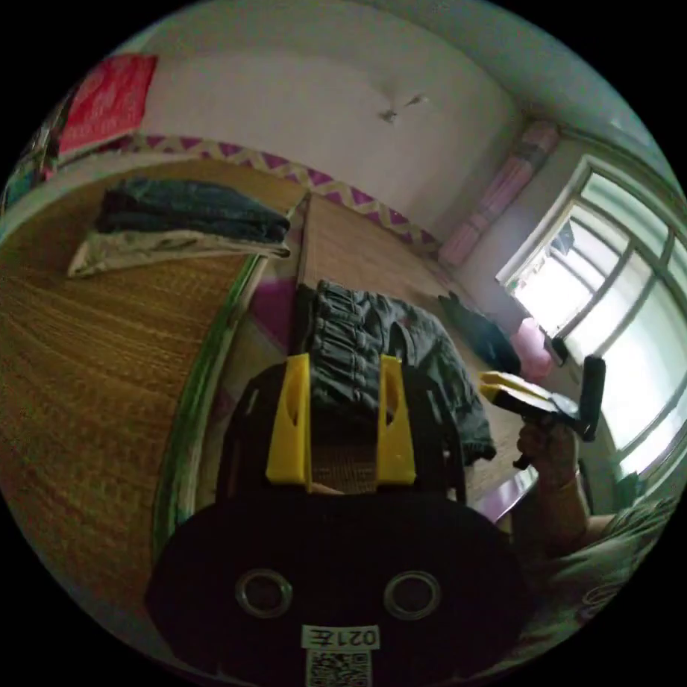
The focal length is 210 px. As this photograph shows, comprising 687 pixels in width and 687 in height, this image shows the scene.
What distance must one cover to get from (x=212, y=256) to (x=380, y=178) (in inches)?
77.75

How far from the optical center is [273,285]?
0.435 meters

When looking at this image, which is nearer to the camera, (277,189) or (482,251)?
(277,189)

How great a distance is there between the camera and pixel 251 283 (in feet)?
1.257

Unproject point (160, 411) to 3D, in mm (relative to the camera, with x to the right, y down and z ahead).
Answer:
(-189, 66, 162)

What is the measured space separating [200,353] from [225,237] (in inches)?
11.15

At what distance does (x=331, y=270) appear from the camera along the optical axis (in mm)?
598

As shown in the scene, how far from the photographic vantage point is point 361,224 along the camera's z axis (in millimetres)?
1455

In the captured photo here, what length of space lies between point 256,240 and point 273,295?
5.74 inches

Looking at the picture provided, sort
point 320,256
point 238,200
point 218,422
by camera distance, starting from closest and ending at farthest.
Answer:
point 218,422 → point 238,200 → point 320,256

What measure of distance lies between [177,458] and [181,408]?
54mm

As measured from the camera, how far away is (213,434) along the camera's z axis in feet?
0.668

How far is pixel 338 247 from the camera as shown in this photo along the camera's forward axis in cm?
78.4

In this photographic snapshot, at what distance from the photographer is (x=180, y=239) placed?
310mm

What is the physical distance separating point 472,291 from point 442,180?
3.841 feet

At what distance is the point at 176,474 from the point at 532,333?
1576mm

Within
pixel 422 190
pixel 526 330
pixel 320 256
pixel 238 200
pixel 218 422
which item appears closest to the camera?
pixel 218 422

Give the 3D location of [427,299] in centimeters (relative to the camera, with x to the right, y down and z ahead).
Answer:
(38.3, -20.4, 91.2)

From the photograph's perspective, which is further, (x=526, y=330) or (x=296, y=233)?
(x=526, y=330)

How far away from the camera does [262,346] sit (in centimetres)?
32.2

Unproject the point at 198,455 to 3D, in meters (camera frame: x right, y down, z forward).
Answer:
(-0.150, 0.112, 0.168)

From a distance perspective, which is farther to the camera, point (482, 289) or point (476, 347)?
point (482, 289)

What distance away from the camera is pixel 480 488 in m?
0.321
